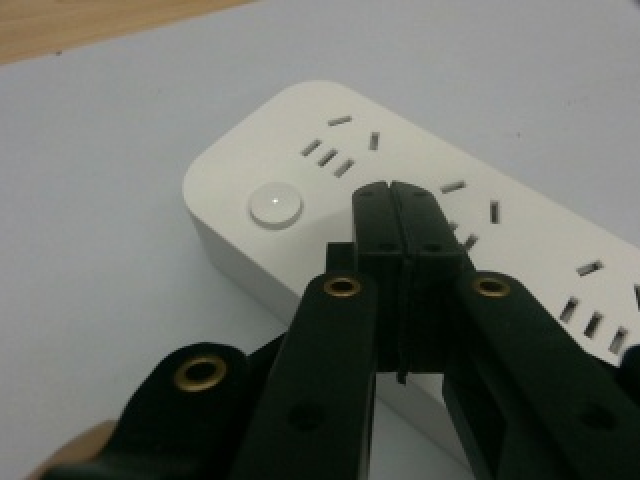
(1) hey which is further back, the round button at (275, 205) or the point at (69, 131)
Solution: The point at (69, 131).
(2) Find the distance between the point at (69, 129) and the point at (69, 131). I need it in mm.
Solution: Around 1 millimeter.
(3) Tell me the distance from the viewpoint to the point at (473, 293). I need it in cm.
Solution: Around 7.2 centimeters.
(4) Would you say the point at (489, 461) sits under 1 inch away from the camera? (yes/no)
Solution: No.
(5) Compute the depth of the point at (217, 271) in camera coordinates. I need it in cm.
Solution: Around 15.3 centimeters.
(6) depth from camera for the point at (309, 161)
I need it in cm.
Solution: Around 13.7 centimeters.
